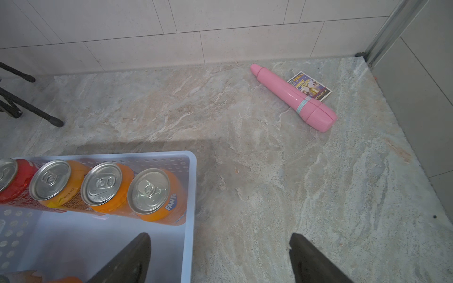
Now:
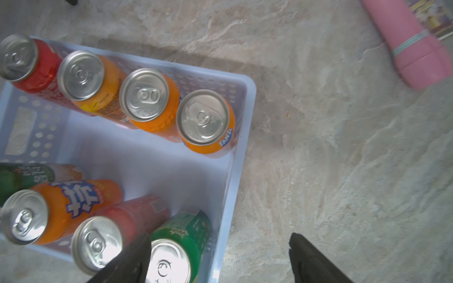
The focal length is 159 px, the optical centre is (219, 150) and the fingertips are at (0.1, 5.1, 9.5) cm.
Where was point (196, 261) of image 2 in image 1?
out of view
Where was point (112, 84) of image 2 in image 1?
[77, 180]
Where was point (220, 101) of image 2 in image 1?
[162, 174]
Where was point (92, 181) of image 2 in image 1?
[51, 282]
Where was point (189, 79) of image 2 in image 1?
[146, 162]
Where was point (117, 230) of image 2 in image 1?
out of view
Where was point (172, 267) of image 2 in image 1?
out of view
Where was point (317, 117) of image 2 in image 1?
[260, 167]
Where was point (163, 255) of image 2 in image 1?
out of view
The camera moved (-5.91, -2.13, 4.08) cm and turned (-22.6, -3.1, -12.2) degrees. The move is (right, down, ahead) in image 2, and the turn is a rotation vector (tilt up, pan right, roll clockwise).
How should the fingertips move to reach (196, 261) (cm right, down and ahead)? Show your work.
Match in image 1: out of view, so can't triangulate
Depth by eye ≈ 16.0 cm
Right of the camera ≈ -2.3 cm
Down from the camera ≈ 10.4 cm
From the fingertips = (right, down, depth) - fingertips = (-2.3, 10.4, 16.0) - (0.1, 5.1, 9.5) = (-2.4, 5.3, 6.5) cm
Between the fingers? no
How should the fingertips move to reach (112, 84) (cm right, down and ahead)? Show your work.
Match in image 1: (77, 180)
Lens distortion: small
Without the rotation = (77, 180) rotated by (22.6, 3.1, 12.2) degrees = (90, 87)
Shift in x = 90 - 112 = -22 px
Pixels from centre = 90 - 219 = -129 px
Depth = (focal length * move right - pixels from centre * move ahead) / shift = (159 * (-5.91) - (-129) * 4.08) / (-22) = (-939.69 - (-526.32)) / (-22) = -413.37 / (-22) = 18.8 cm
Right of the camera ≈ -12.7 cm
Down from the camera ≈ -7.3 cm
From the fingertips = (right, down, depth) - fingertips = (-12.7, -7.3, 18.8) - (0.1, 5.1, 9.5) = (-12.8, -12.4, 9.3) cm
Between the fingers? no
